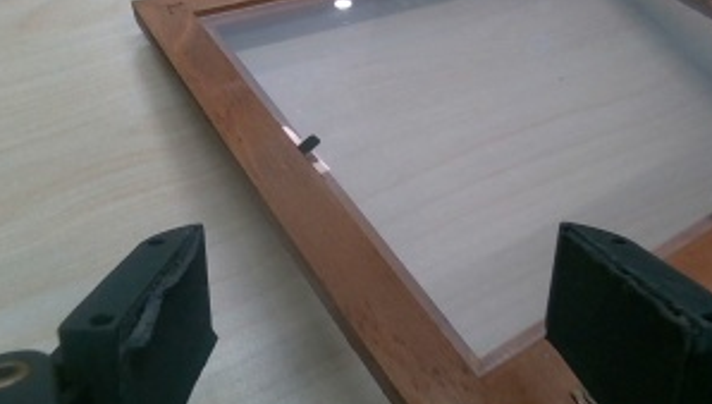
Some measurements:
[INFO] depth at the point at (706, 87): 26.6 cm
[INFO] the point at (266, 39) camera range: 21.6 cm
[INFO] closer: the point at (290, 70) or the point at (252, 233): the point at (252, 233)
[INFO] farther of the point at (512, 240) and the point at (311, 316): the point at (512, 240)
